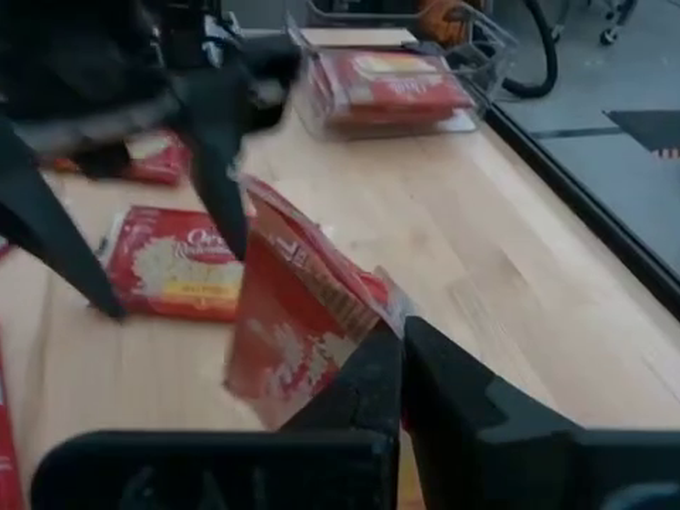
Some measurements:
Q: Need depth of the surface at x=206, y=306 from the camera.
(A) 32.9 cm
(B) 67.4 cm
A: A
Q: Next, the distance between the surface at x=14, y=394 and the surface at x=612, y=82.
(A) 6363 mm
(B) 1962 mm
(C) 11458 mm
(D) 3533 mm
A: D
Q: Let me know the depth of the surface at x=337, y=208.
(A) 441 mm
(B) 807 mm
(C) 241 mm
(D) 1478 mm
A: A
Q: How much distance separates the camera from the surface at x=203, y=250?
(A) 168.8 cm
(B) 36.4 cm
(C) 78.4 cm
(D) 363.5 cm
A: B
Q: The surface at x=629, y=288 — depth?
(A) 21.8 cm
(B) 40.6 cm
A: B
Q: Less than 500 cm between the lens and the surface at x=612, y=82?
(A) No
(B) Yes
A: B
